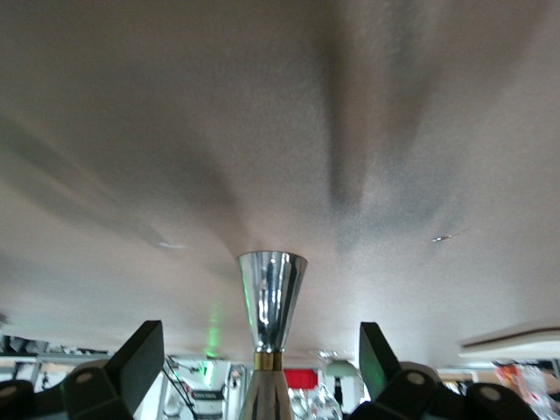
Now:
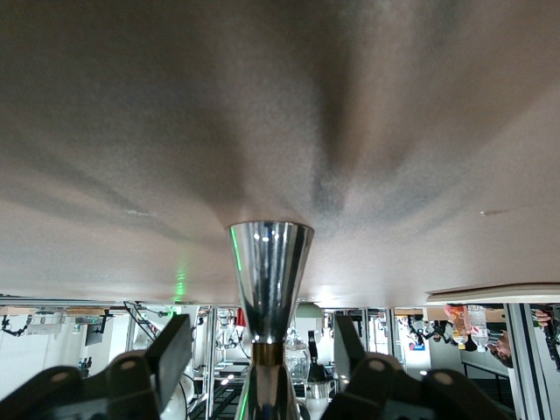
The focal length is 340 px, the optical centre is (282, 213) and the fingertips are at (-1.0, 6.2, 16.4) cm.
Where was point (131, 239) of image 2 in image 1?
[161, 272]
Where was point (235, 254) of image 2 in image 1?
[242, 279]
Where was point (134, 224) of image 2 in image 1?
[162, 255]
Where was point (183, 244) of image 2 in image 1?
[208, 278]
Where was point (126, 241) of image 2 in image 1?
[157, 274]
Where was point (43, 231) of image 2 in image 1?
[85, 262]
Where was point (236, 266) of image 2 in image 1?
[243, 290]
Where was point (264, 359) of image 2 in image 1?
[264, 365]
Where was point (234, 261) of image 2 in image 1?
[241, 286]
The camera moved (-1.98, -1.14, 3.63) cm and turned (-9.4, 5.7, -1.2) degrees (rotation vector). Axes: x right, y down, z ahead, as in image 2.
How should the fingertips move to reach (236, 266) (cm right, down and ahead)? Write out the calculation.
Same point in image 1: (243, 290)
Lens distortion: small
Corrected for the turn = (243, 290) rotated by (9.4, -5.7, 1.2) degrees = (208, 233)
Disparity in y = 233 − 266 = -33 px
Pixels from centre = 233 − 213 = 20 px
Depth = (focal length × move down − pixels from centre × move ahead) ÷ disparity = (340 × (-1.14) − 20 × 3.63) ÷ (-33) = (-387.6 − 72.6) ÷ (-33) = -460.2 ÷ (-33) = 13.9 cm
Right of the camera = (x − centre x) × depth ÷ focal length = (236 − 282) × 13.9 ÷ 340 = -1.9 cm
Down from the camera = (y − centre y) × depth ÷ focal length = (266 − 213) × 13.9 ÷ 340 = 2.2 cm
From the fingertips = (right, down, depth) − fingertips = (-1.9, 2.2, 13.9) − (-1.0, 6.2, 16.4) = (-0.9, -4.0, -2.5) cm
Is that point where the fingertips would close? no
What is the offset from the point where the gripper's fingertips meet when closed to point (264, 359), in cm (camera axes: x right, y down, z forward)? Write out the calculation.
Same point in image 1: (264, 365)
Lens distortion: small
Corrected for the turn = (264, 365) rotated by (9.4, -5.7, 1.2) degrees = (229, 303)
Disparity in y = 303 − 359 = -56 px
Pixels from centre = 303 − 213 = 90 px
Depth = (focal length × move down − pixels from centre × move ahead) ÷ disparity = (340 × (-1.14) − 90 × 3.63) ÷ (-56) = (-387.6 − 326.7) ÷ (-56) = -714.3 ÷ (-56) = 12.8 cm
Right of the camera = (x − centre x) × depth ÷ focal length = (264 − 282) × 12.8 ÷ 340 = -0.7 cm
Down from the camera = (y − centre y) × depth ÷ focal length = (359 − 213) × 12.8 ÷ 340 = 5.5 cm
From the fingertips = (right, down, depth) − fingertips = (-0.7, 5.5, 12.8) − (-1.0, 6.2, 16.4) = (0.3, -0.7, -3.6) cm
Is that point where the fingertips would close? maybe
